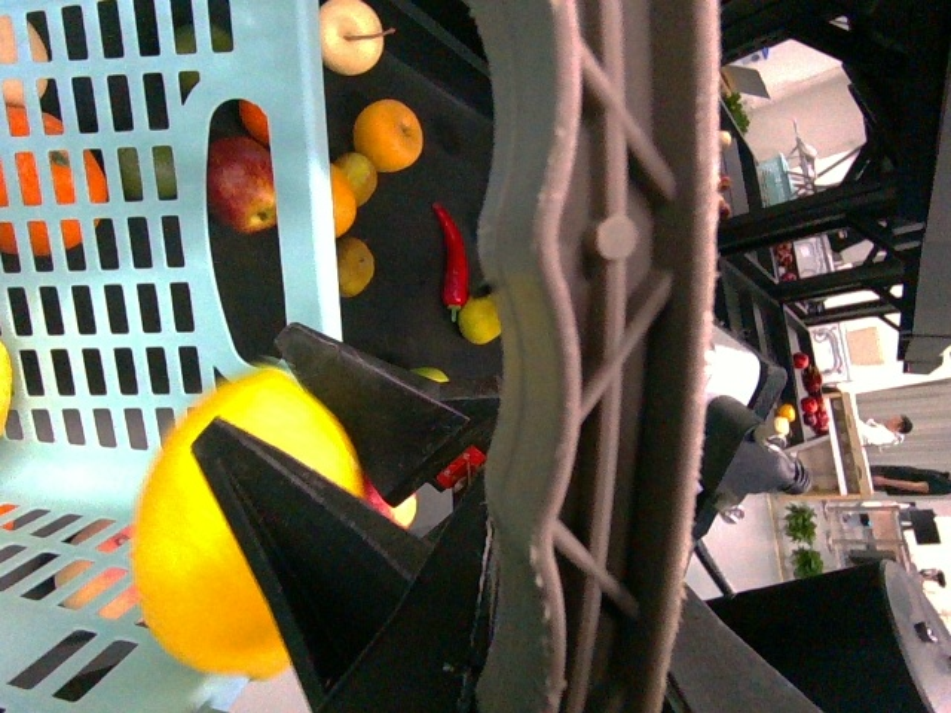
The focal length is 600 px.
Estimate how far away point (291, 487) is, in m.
0.103
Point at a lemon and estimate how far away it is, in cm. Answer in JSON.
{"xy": [208, 535], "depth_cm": 13.4}
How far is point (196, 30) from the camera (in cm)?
22.1
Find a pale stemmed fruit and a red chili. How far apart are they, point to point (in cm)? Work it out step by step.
Pale stemmed fruit: at (352, 31), depth ≈ 63.1 cm
Red chili: at (455, 257), depth ≈ 79.4 cm
Offset across the image ≈ 23.8 cm
Depth offset = 79.4 - 63.1 = 16.3 cm
Total distance = √(offset across the image² + depth offset²) = √(23.8² + 16.3²) = 28.8 cm
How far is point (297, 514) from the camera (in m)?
0.102
